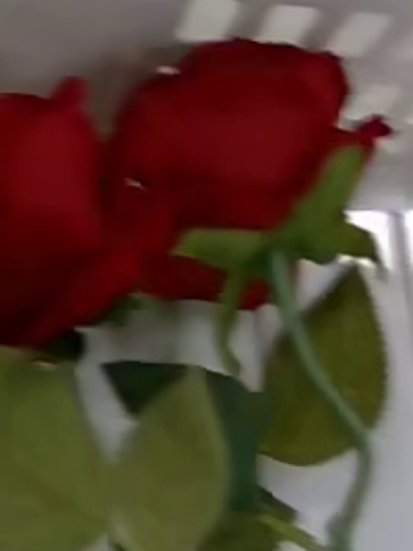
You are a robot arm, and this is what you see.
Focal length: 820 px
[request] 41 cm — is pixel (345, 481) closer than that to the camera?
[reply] Yes.
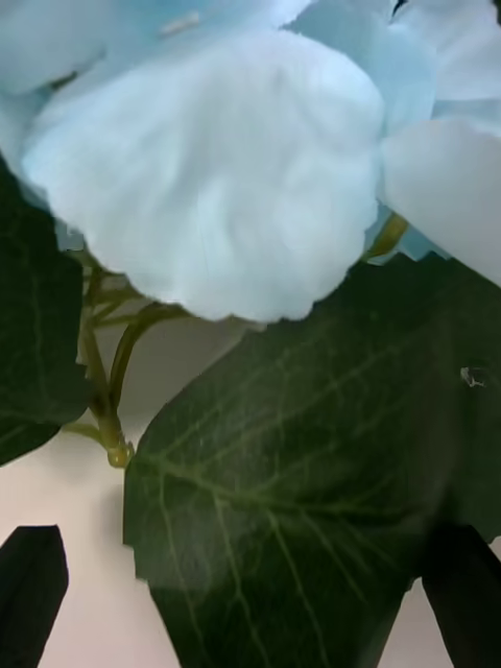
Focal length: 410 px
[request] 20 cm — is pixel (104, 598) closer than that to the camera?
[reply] Yes.
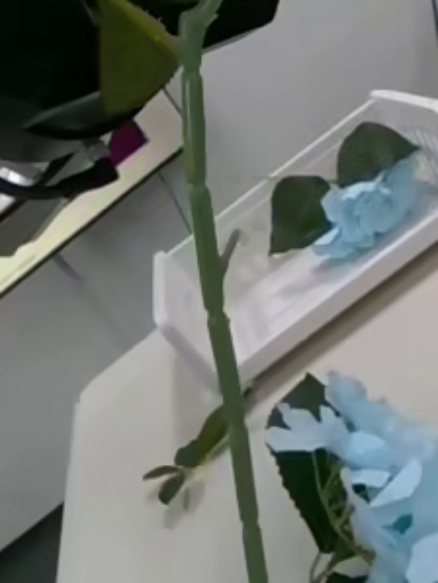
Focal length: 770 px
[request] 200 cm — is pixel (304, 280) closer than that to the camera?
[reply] Yes.
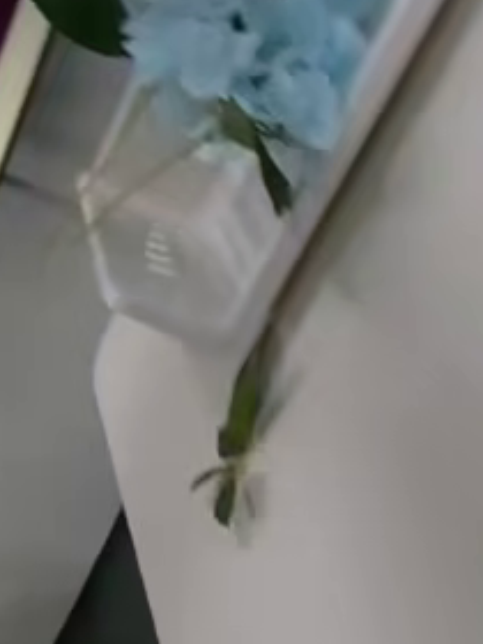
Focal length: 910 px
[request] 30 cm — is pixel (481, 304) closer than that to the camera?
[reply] No.
